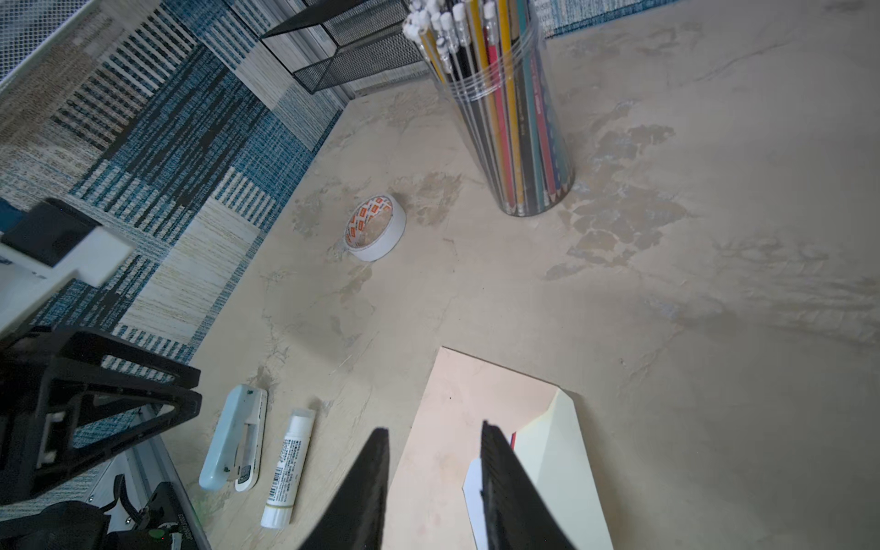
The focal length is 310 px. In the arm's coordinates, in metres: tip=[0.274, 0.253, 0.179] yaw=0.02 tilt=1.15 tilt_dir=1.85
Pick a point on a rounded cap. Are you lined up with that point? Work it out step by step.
Rounded cap: pixel (276, 516)
Spot straight below the gripper: (551, 477)
Error right in the image ≈ -0.250 m
Error up in the image ≈ -0.021 m
Image right, in the arm's axes = (cos(yaw), sin(yaw)) = (cos(0.02), sin(0.02)) = (1.000, 0.020)
Image up, in the arm's axes = (-sin(yaw), cos(yaw)) = (-0.020, 1.000)
Move = error right * image right + error up * image up = -0.250 * (1.000, 0.020) + (-0.021) * (-0.020, 1.000) = (-0.250, -0.026) m
Goal = tip + move = (0.274, 0.253) + (-0.250, -0.026) = (0.024, 0.227) m
Length of the move = sqrt((-0.250)^2 + (-0.026)^2) = 0.251 m
Lined up (within 0.02 m)? 0.251 >= 0.02, so no
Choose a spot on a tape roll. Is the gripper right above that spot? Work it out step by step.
Tape roll: pixel (368, 253)
Spot straight below the gripper: (551, 477)
Error right in the image ≈ -0.175 m
Error up in the image ≈ 0.236 m
Image right, in the arm's axes = (cos(yaw), sin(yaw)) = (cos(0.02), sin(0.02)) = (1.000, 0.020)
Image up, in the arm's axes = (-sin(yaw), cos(yaw)) = (-0.020, 1.000)
Move = error right * image right + error up * image up = -0.175 * (1.000, 0.020) + 0.236 * (-0.020, 1.000) = (-0.180, 0.232) m
Goal = tip + move = (0.274, 0.253) + (-0.180, 0.232) = (0.094, 0.485) m
Length of the move = sqrt((-0.180)^2 + 0.232^2) = 0.294 m
Lined up (within 0.02 m)? 0.294 >= 0.02, so no
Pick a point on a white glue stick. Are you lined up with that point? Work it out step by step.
White glue stick: pixel (288, 470)
Spot straight below the gripper: (551, 477)
Error right in the image ≈ -0.246 m
Error up in the image ≈ 0.013 m
Image right, in the arm's axes = (cos(yaw), sin(yaw)) = (cos(0.02), sin(0.02)) = (1.000, 0.020)
Image up, in the arm's axes = (-sin(yaw), cos(yaw)) = (-0.020, 1.000)
Move = error right * image right + error up * image up = -0.246 * (1.000, 0.020) + 0.013 * (-0.020, 1.000) = (-0.246, 0.008) m
Goal = tip + move = (0.274, 0.253) + (-0.246, 0.008) = (0.028, 0.261) m
Length of the move = sqrt((-0.246)^2 + 0.008^2) = 0.246 m
Lined up (within 0.02 m)? 0.246 >= 0.02, so no
